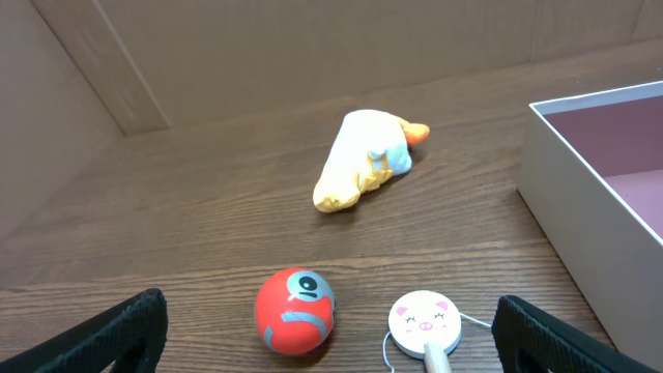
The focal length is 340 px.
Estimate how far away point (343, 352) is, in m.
0.243
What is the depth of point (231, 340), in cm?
27.1
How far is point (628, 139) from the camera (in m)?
0.285
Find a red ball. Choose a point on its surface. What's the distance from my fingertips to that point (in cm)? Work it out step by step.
Where the fingertips would meet: pixel (329, 307), depth ≈ 9.5 cm
Red ball: pixel (295, 300), depth ≈ 22.1 cm
Forward = object depth − fingertip depth = 22.1 − 9.5 = 12.6 cm
Right of the fingertips ≈ -2.4 cm
Down from the fingertips ≈ 4.1 cm
Distance = √(forward² + right² + down²) = √(12.6² + (-2.4)² + 4.1²) = 13.5 cm
